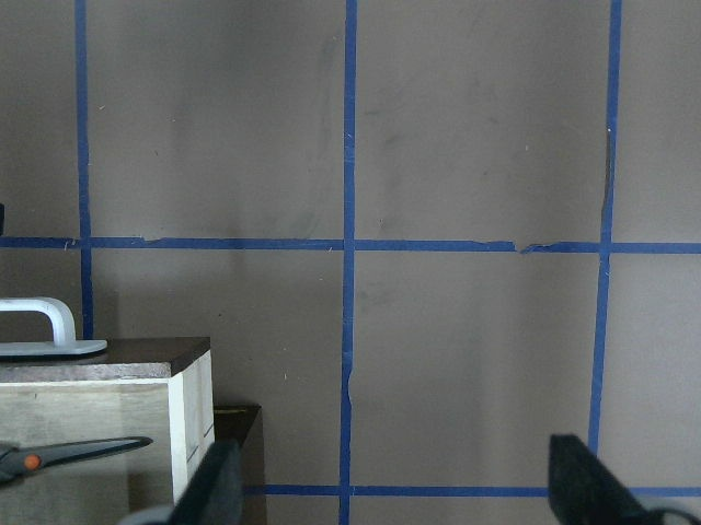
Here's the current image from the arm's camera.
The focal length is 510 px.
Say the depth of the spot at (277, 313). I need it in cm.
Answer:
47.5
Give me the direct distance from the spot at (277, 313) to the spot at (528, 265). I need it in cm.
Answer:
23.8
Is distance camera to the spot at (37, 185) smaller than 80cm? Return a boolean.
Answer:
true
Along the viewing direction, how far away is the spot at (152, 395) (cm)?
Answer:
35.3
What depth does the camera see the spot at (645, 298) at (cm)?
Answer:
47.6
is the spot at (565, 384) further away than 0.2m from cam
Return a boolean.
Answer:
true
